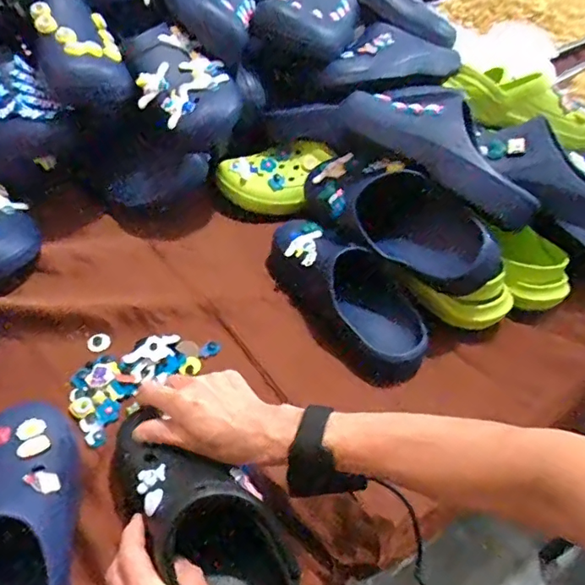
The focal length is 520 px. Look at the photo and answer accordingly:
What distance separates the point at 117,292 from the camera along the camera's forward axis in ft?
2.19

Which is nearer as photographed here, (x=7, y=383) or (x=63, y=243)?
(x=7, y=383)

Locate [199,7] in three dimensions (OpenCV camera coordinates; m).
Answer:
(-0.124, -0.378, 0.692)

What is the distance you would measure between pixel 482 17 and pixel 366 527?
1.29 meters

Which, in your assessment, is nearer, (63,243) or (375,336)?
(375,336)

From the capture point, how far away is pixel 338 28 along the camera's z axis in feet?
2.63

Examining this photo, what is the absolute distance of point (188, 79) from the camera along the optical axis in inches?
26.92

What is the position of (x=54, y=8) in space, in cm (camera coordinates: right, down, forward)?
(-31.1, -37.0, 68.1)

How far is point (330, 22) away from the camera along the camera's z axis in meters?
0.79

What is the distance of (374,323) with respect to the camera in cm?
61.0

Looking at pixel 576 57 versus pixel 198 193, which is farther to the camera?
pixel 576 57

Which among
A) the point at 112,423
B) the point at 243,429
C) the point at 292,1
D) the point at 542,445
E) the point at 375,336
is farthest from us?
the point at 292,1

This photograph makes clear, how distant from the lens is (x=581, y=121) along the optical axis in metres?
0.86

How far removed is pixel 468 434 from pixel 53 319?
0.49 m

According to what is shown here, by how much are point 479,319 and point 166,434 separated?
391mm

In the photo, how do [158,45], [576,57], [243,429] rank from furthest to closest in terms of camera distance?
[576,57], [158,45], [243,429]

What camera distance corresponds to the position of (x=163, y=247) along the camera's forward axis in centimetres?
72.7

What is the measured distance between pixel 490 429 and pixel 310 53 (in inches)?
24.27

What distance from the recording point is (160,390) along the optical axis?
0.46m

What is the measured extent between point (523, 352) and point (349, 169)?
33.6 cm

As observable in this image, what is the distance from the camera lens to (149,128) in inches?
27.67

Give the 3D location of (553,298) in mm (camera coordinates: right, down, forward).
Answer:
(325, 8, 653)

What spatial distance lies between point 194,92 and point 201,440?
1.490ft
